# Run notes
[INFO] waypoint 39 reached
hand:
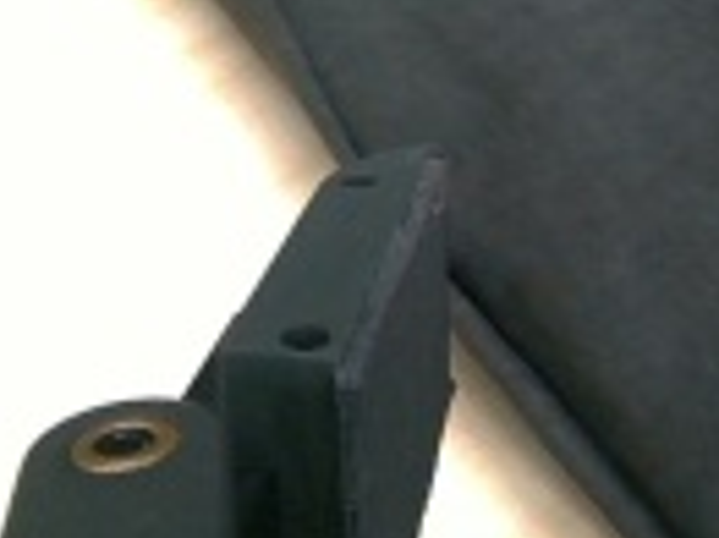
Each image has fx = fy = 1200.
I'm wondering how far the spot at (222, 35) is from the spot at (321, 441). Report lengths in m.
Straight line: 0.140 m.

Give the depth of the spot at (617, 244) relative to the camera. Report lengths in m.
The camera is 0.182 m from the spot at (617, 244).

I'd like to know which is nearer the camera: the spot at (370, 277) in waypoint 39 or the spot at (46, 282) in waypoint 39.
The spot at (370, 277) in waypoint 39 is nearer the lens.

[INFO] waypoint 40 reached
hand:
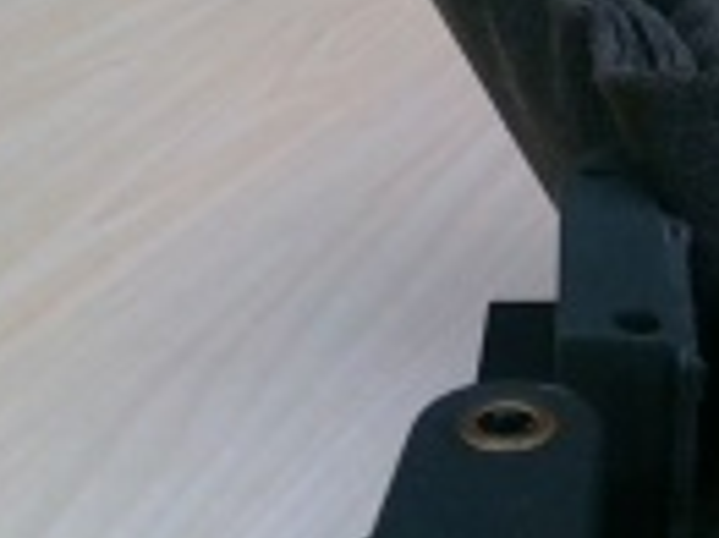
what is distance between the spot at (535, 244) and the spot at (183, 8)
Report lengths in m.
Looks like 0.169 m.

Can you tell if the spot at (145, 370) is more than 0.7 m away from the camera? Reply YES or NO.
NO.

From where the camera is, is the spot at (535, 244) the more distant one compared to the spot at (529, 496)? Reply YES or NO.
YES.

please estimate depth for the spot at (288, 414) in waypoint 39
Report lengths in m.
About 0.078 m.

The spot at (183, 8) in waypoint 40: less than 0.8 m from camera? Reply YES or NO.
YES.

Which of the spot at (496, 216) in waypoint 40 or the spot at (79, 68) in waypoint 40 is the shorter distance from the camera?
Closer: the spot at (496, 216) in waypoint 40

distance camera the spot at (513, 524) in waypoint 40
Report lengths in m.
0.064 m, roughly.

